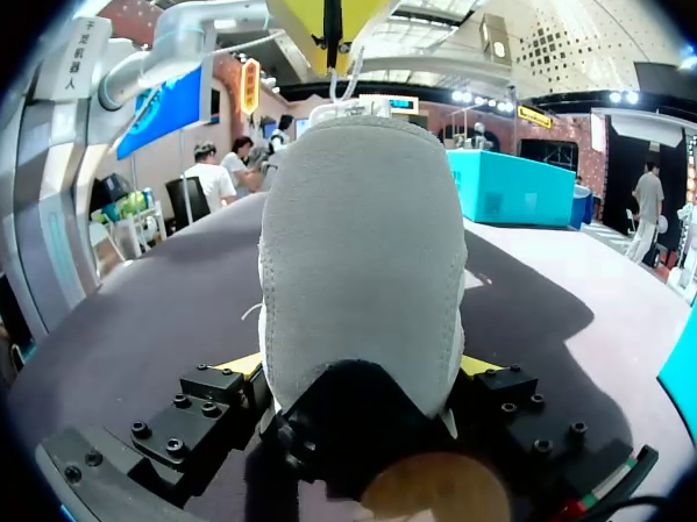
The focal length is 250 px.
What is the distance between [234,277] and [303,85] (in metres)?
7.51

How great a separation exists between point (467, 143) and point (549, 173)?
16.279 feet

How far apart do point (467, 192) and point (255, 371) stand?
0.48 m

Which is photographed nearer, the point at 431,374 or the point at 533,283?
the point at 431,374

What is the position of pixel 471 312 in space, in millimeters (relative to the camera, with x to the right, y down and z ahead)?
(101, 42, 180)

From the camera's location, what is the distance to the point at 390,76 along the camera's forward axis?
5.33 meters

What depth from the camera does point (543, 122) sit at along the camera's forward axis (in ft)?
12.61

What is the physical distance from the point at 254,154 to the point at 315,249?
3723 mm

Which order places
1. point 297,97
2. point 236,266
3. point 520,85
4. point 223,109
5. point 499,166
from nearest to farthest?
point 236,266
point 499,166
point 223,109
point 520,85
point 297,97

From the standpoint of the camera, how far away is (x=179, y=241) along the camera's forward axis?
39.9 centimetres

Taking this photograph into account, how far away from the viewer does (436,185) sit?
0.06 meters

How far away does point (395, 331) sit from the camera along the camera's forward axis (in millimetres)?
64

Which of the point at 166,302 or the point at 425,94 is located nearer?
the point at 166,302

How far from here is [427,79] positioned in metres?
5.09

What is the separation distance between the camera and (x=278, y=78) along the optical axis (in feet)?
16.78

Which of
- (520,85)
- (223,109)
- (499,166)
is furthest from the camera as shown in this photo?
(520,85)

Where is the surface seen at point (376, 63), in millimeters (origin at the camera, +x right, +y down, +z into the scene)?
(661, -5242, 4899)

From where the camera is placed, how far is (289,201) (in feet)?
0.21

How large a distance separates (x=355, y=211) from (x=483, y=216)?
0.44 m

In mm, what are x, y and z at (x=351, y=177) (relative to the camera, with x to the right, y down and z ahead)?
(1, -22, 62)

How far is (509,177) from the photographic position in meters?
0.38

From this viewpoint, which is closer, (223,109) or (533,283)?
(533,283)

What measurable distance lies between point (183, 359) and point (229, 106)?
5.19 metres
